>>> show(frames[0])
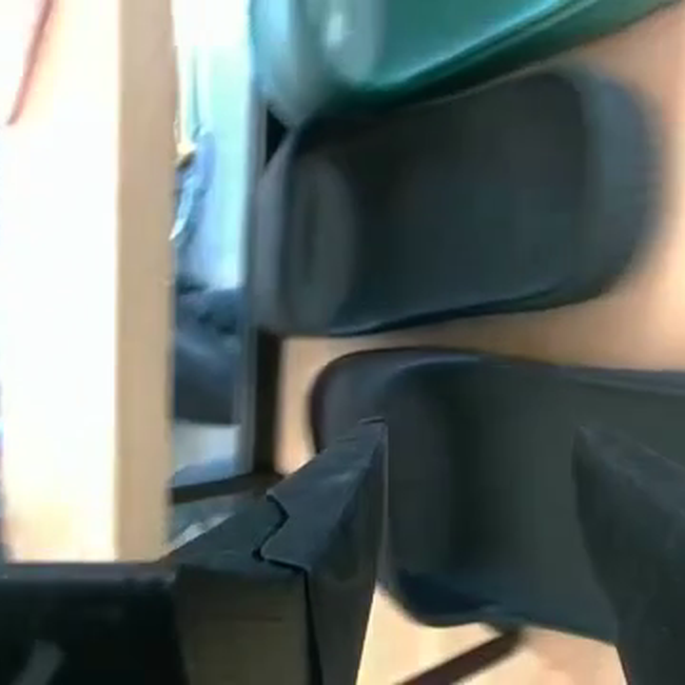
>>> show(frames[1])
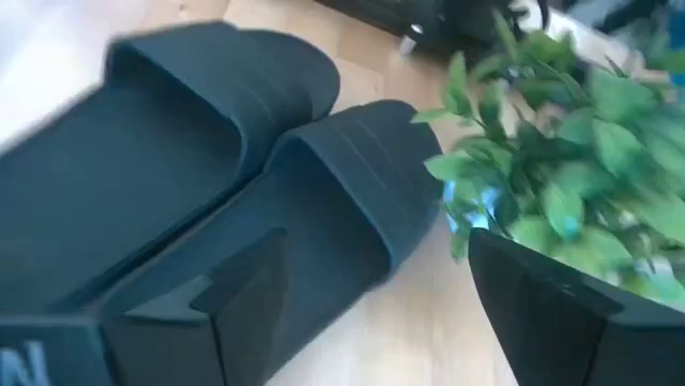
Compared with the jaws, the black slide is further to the left in the image.
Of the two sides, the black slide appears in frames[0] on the right.
